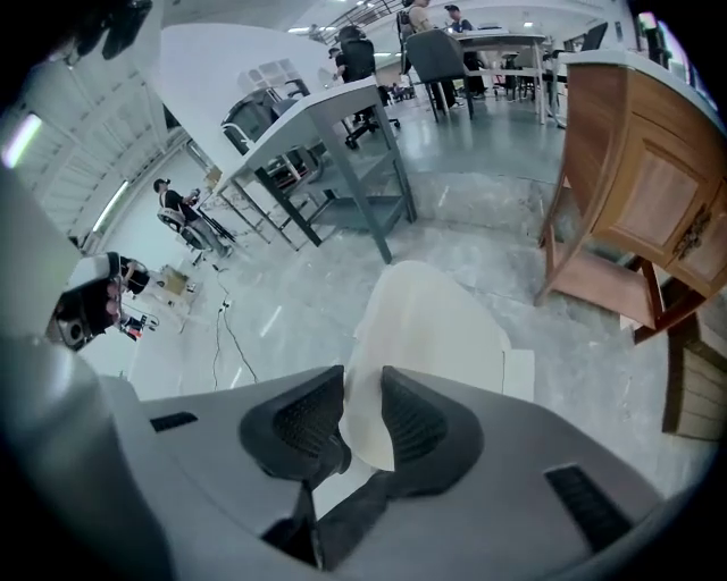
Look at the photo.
The camera is separated from the spot at pixel 252,270 by 1.581 m.
Measured point to point, the spot at pixel 303,276 and the spot at pixel 424,251 are 0.795 m apart.
In this image, the depth of the spot at pixel 444,182 is roughly 0.703 m.
From the camera's viewpoint, the farther of the spot at pixel 368,262 and the spot at pixel 303,276 is the spot at pixel 303,276.
